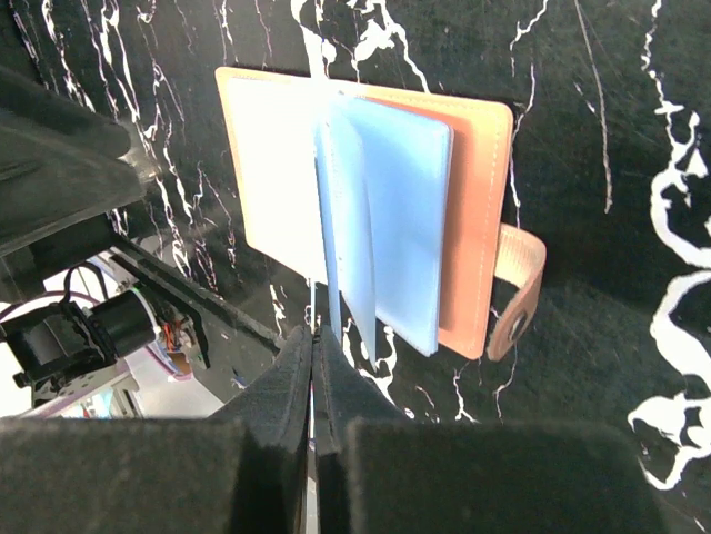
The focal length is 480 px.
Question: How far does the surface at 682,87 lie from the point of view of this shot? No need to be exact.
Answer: 12 centimeters

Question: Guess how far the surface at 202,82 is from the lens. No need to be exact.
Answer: 26 centimeters

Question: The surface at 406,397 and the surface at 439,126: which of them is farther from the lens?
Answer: The surface at 406,397

